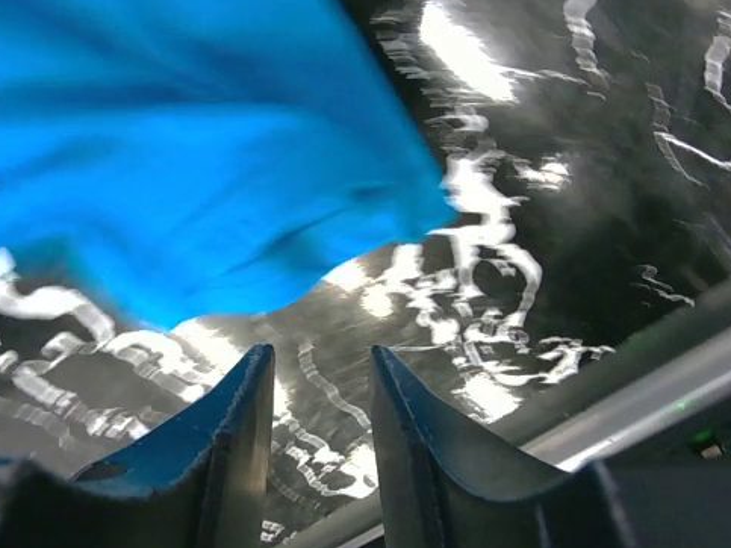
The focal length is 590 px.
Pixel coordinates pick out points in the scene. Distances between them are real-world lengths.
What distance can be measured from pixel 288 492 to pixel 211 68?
0.21 metres

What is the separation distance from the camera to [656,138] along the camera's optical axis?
0.20m

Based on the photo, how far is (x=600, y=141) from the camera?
19.9 centimetres

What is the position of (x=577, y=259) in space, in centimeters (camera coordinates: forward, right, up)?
(22.3, 7.7, 0.5)

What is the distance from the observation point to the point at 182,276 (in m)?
0.20

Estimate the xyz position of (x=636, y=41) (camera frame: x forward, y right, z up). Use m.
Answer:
(0.183, 0.081, 0.070)

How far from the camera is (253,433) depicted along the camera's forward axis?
110mm

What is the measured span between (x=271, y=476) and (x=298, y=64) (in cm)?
19.7

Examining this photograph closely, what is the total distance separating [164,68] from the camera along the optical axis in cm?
16.7

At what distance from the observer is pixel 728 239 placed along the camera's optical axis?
0.22 meters

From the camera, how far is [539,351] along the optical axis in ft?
0.80

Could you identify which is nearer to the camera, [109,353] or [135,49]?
[135,49]

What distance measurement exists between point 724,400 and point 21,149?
0.918 ft

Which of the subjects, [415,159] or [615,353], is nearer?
[415,159]

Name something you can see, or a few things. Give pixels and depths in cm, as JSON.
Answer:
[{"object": "metal rail", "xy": [684, 370], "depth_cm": 25.4}]

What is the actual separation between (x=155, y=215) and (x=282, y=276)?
1.85 inches

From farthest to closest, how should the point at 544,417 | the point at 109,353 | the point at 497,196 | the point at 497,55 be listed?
the point at 544,417, the point at 109,353, the point at 497,196, the point at 497,55

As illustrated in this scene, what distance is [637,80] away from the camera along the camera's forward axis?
18.9 centimetres
